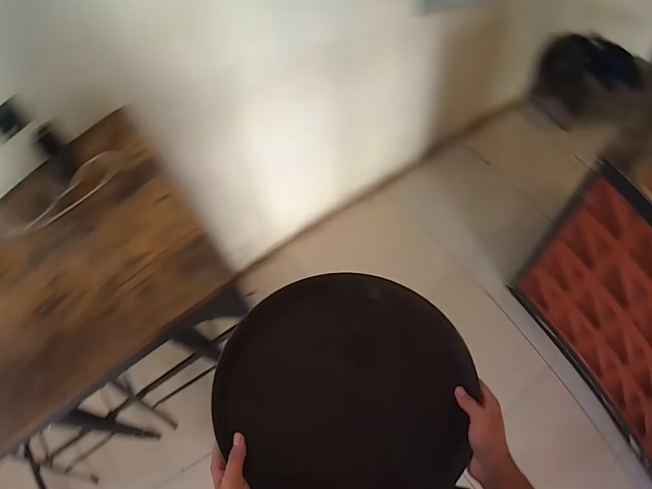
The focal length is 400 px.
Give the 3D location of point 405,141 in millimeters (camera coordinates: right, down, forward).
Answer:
(376, -493, 1811)

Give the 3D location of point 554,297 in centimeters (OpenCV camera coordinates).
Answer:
(94.3, 19.2, 141.8)

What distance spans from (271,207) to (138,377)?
866mm

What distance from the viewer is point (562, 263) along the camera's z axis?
130.4 cm

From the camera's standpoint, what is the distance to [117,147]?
2.537ft

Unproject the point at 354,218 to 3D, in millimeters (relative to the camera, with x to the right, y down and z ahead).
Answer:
(140, -130, 1946)

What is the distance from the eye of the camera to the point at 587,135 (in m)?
1.931

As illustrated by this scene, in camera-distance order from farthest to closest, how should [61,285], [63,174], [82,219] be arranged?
[63,174]
[82,219]
[61,285]

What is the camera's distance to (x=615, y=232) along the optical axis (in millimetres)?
1015

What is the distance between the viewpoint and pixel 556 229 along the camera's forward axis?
126.5 cm

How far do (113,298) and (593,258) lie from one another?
55.42 inches

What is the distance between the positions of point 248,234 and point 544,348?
1.375m

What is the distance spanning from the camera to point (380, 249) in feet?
5.542

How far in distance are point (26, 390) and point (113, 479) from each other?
1156 millimetres

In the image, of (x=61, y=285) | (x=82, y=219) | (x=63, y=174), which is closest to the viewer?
(x=61, y=285)

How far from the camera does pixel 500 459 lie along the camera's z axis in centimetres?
40.1

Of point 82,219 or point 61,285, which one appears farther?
point 82,219

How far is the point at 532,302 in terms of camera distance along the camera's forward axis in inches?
60.63

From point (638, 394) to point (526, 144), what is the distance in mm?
1559

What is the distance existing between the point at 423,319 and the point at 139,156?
2.115ft

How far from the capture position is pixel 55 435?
1128 mm
